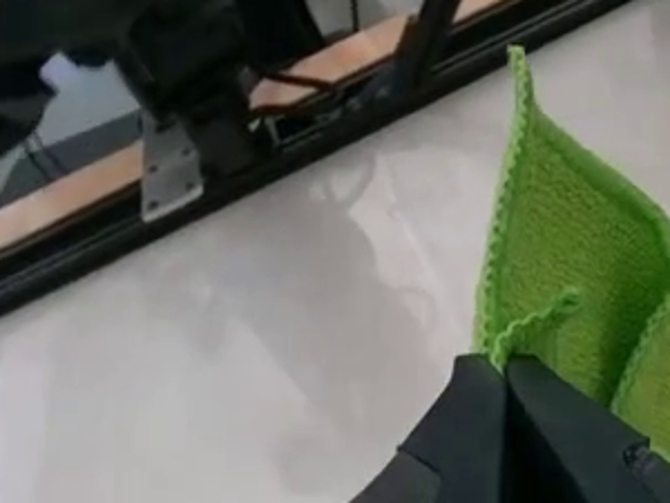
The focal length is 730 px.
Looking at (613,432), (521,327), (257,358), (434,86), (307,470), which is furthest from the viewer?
(434,86)

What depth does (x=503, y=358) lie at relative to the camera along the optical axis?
0.326 ft

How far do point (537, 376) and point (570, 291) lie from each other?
0.034 meters

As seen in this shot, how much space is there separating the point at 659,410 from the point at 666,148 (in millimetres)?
321

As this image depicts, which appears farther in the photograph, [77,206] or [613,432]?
[77,206]

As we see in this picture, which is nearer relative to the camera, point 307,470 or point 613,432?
point 613,432

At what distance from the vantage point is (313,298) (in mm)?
447

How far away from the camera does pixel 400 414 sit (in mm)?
357

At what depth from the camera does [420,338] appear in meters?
0.385

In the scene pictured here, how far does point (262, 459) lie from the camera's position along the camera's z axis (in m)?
0.376

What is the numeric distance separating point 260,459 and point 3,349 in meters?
0.266

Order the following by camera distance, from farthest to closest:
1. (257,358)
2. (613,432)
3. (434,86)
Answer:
(434,86)
(257,358)
(613,432)

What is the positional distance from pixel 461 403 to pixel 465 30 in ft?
1.688

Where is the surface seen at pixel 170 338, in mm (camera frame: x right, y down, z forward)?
(-102, 56, 479)

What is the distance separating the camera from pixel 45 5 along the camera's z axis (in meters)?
0.298

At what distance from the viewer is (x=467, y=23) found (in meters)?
0.558

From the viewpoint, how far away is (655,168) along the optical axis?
1.291 feet

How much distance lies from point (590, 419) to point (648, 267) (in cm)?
5.9

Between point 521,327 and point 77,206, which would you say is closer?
point 521,327

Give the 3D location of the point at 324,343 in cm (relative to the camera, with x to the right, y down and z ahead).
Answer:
(-0.4, 5.2, 41.5)

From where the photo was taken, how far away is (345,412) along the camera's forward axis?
0.374 m

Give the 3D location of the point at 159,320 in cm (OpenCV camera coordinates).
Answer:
(-11.3, 4.6, 49.7)

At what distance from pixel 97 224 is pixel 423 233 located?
283 millimetres
